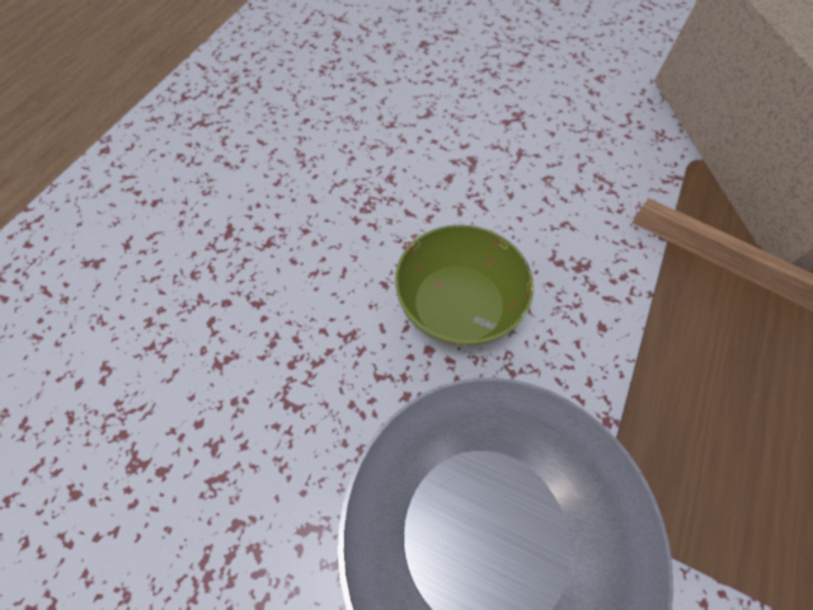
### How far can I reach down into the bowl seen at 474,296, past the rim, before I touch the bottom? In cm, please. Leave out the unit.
2.8

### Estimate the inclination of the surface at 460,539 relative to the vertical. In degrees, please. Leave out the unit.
90

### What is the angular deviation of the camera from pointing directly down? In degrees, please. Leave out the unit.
29

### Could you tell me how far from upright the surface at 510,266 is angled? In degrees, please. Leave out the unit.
20

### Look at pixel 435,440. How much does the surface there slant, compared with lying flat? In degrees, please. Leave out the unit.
41

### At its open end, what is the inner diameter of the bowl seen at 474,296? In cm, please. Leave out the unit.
7.6

